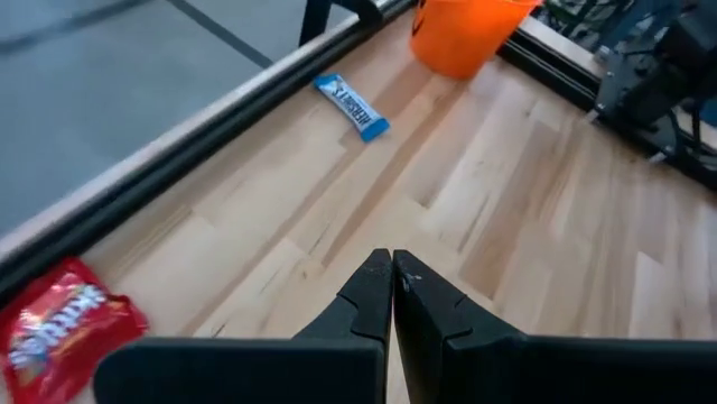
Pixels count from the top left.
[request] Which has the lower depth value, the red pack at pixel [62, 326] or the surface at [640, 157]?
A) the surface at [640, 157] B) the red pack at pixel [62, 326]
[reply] B)
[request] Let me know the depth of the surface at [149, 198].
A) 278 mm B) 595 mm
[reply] A)
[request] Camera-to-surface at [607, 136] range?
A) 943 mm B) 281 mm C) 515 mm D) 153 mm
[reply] C)
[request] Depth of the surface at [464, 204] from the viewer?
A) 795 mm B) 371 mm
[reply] B)
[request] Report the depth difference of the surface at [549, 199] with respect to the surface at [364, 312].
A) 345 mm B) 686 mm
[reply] A)
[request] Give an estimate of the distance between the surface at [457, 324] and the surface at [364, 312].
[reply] 17 mm.
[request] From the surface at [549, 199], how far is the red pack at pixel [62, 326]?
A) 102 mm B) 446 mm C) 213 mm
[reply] B)
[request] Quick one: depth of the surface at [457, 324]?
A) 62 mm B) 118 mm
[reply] A)
